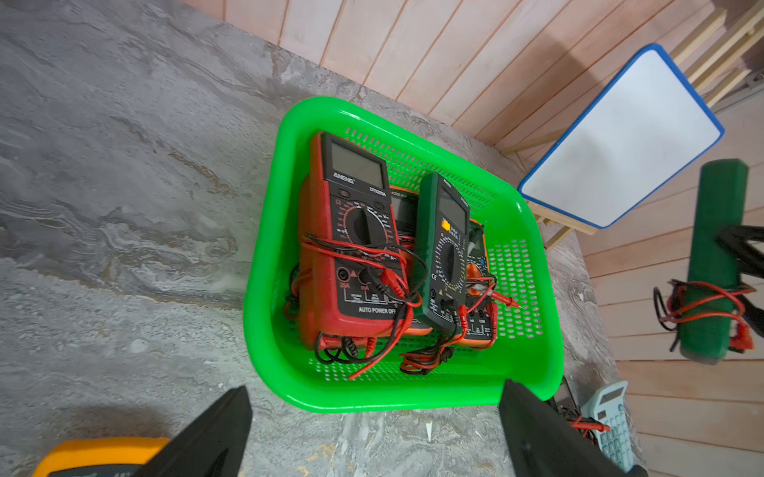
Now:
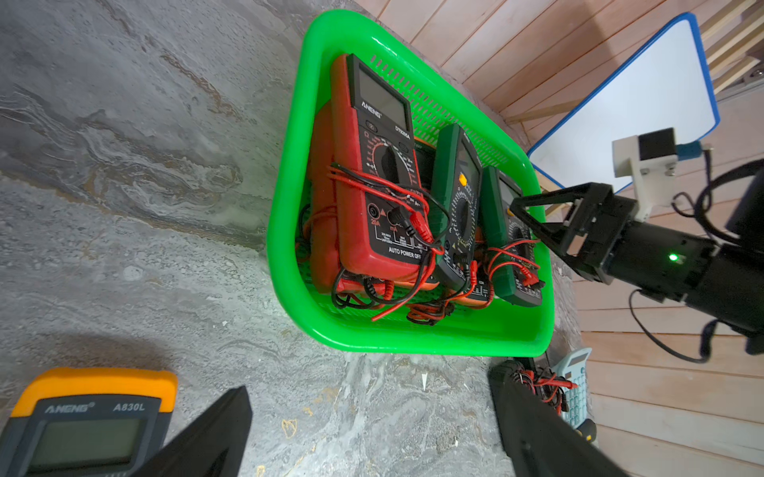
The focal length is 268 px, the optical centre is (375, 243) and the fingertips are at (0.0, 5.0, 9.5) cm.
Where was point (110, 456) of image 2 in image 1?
out of view
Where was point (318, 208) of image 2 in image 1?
[302, 269]
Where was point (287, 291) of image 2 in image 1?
[261, 360]
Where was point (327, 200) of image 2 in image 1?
[308, 262]
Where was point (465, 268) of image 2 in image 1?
[453, 314]
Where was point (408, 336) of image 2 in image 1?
[390, 392]
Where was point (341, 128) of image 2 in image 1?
[315, 199]
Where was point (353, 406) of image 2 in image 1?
[351, 463]
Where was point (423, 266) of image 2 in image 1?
[398, 320]
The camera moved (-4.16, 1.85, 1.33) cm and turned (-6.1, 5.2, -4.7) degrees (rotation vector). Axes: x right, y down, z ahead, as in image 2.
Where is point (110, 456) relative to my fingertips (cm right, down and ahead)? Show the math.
Match in image 1: out of view, so can't triangulate
Depth by eye ~ 14.9 cm
Right of the camera ~ -14.8 cm
Down from the camera ~ 11.2 cm
From the fingertips = (right, down, depth) - fingertips = (-14.8, 11.2, 14.9) - (0.0, 5.0, 9.5) = (-14.8, 6.2, 5.4) cm
Between the fingers? no
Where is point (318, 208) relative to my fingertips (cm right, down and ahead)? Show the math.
Match in image 1: (302, 269)
Lens distortion: small
Corrected for the turn = (302, 269) rotated by (6.1, -5.2, 4.7) degrees = (275, 234)
Parallax in x = 275 - 318 = -43 px
Pixels from centre = 275 - 375 = -100 px
Depth = (focal length * move right - pixels from centre * move ahead) / parallax = (268 * (-4.16) - (-100) * 1.33) / (-43) = (-1114.88 - (-133)) / (-43) = -981.88 / (-43) = 22.8 cm
Right of the camera ~ -4.8 cm
Down from the camera ~ -2.8 cm
From the fingertips = (right, down, depth) - fingertips = (-4.8, -2.8, 22.8) - (0.0, 5.0, 9.5) = (-4.8, -7.8, 13.3) cm
Between the fingers? no
